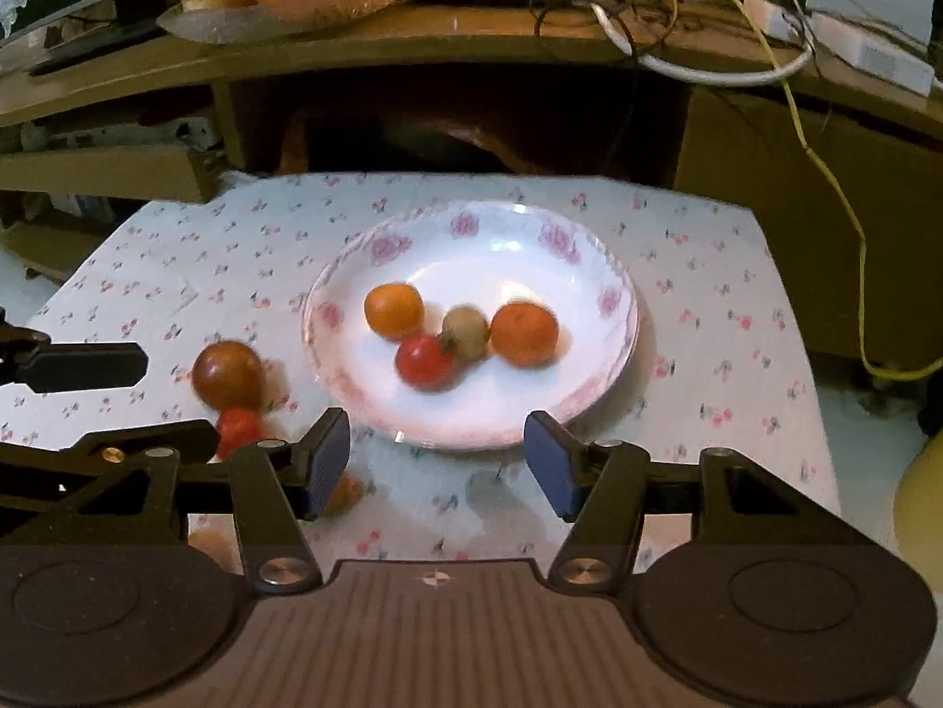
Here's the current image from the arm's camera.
Which way the cherry-print cloth near <716, 372> moves to reach the white floral plate near <482, 254>, left or right in the image: left.
Which way the smaller bright red tomato near <425, 366> moves to reach the cherry-print cloth near <716, 372>, left or right in the image: right.
The vertical direction in the picture that takes the smaller bright red tomato near <425, 366> to the white floral plate near <482, 254> is up.
The way the cherry-print cloth near <716, 372> must go, vertically in the frame, to land at the white floral plate near <482, 254> is up.
